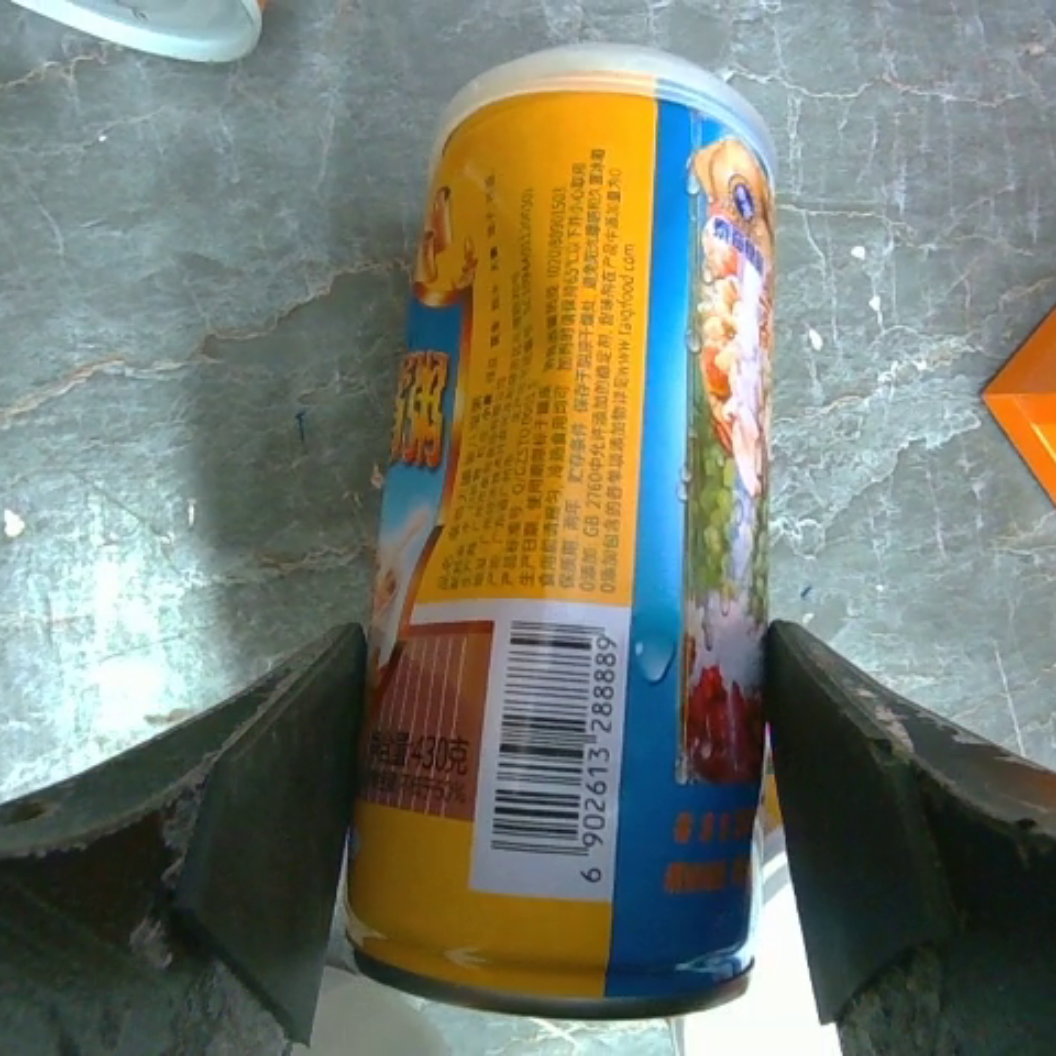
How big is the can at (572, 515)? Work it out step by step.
Physical size ≈ 14.0 cm
Edge pixels: (544, 1015), (599, 46)
Apparent size = sqrt((599 - 544)^2 + (1015 - 46)^2) = 971 px
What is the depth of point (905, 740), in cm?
9.1
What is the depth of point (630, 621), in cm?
11.5
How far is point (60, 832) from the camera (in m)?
0.066
